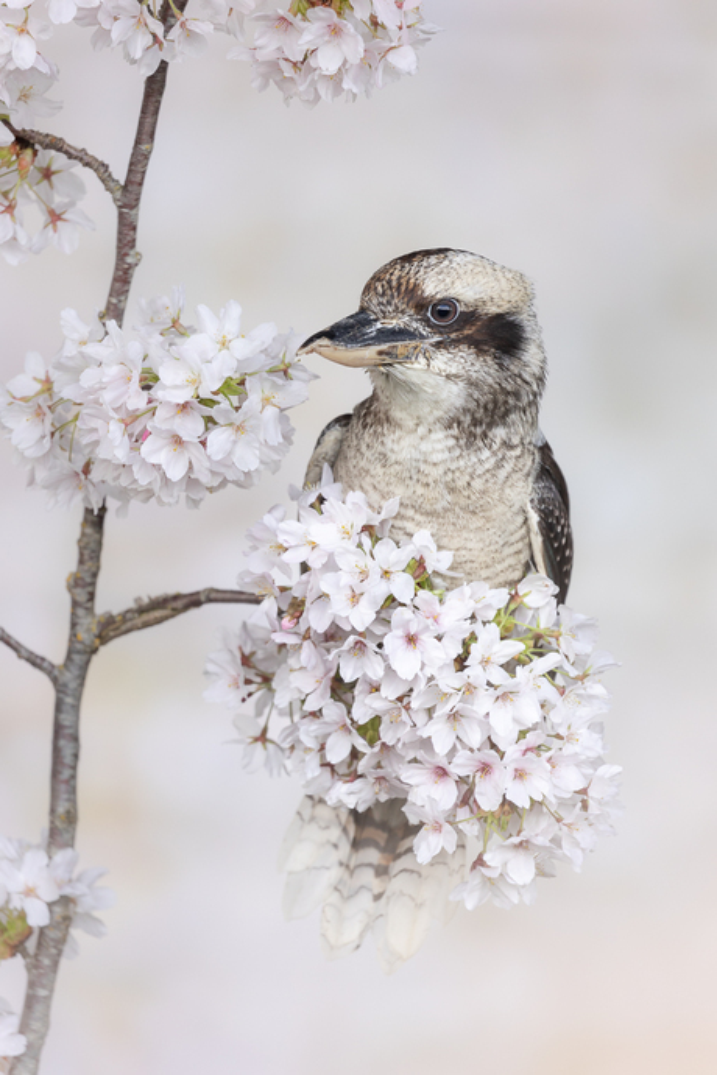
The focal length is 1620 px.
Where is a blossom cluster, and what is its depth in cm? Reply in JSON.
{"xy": [421, 692], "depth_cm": 74.3}
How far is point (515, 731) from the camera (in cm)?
73.7
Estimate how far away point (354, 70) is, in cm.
73.5
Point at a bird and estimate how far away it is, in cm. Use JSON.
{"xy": [445, 491], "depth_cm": 83.2}
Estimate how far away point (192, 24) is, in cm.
72.2
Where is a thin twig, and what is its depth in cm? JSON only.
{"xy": [88, 600], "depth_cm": 80.6}
